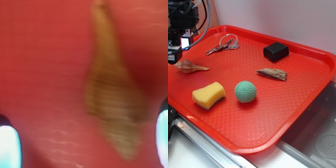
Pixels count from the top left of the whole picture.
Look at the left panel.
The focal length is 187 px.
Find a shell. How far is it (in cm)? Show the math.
Pixel: (110, 91)
Opposite edges: (84, 92), (129, 73)
Span in pixels = √((129 − 84)² + (92 − 73)²) = 49 px
Actual span ≈ 2.5 cm
Depth = focal length × actual span ÷ span in pixels = 187 × 2.5 ÷ 49 = 9.5 cm
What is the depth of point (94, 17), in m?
0.10
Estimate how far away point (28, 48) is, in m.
0.12
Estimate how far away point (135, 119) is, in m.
0.09
